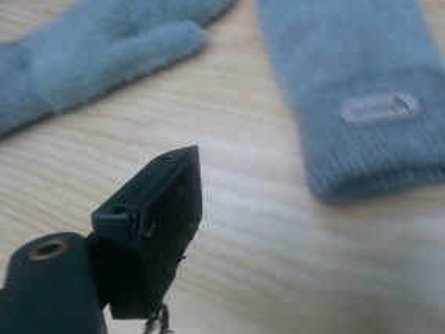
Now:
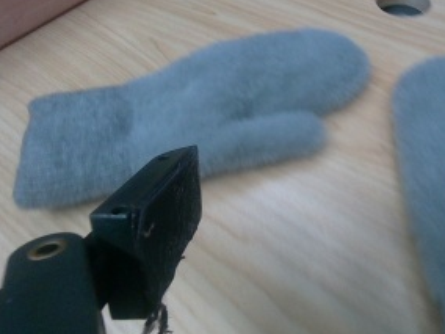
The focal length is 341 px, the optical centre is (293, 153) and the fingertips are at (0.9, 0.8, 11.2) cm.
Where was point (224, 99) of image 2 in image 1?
[109, 23]
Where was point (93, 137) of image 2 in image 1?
out of view
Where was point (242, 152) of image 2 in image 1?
[132, 58]
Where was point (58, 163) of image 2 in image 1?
out of view
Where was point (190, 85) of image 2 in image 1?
[78, 22]
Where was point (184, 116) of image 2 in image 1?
[76, 44]
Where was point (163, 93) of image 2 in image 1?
[55, 33]
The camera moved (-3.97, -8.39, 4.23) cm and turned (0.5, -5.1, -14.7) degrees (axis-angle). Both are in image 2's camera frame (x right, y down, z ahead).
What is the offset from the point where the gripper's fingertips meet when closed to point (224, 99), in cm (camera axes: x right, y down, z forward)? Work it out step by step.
Same point in image 1: (109, 23)
Lens distortion: small
Without the rotation = (109, 23) rotated by (-0.5, 5.1, 14.7) degrees = (183, -6)
Disparity in y = -6 - 99 = -105 px
Pixels from centre = -6 - 153 = -159 px
Depth = (focal length · move down - pixels from centre · move ahead) / disparity = (341 · (-8.39) - (-159) · 4.23) / (-105) = (-2860.99 - (-672.57)) / (-105) = -2188.42 / (-105) = 20.8 cm
Right of the camera = (x - centre x) · depth / focal length = (224 - 293) · 20.8 / 341 = -4.2 cm
Down from the camera = (y - centre y) · depth / focal length = (99 - 153) · 20.8 / 341 = -3.3 cm
From the fingertips = (right, down, depth) - fingertips = (-4.2, -3.3, 20.8) - (0.9, 0.8, 11.2) = (-5.1, -4.1, 9.6) cm
Between the fingers? no
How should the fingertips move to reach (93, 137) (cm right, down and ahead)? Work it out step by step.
Same point in image 1: out of view, so can't triangulate
Estimated depth ≈ 19.0 cm
Right of the camera = (x - centre x) · depth / focal length = (93 - 293) · 19.0 / 341 = -11.1 cm
Down from the camera = (y - centre y) · depth / focal length = (137 - 153) · 19.0 / 341 = -0.9 cm
From the fingertips = (right, down, depth) - fingertips = (-11.1, -0.9, 19.0) - (0.9, 0.8, 11.2) = (-12.0, -1.7, 7.8) cm
Between the fingers? no
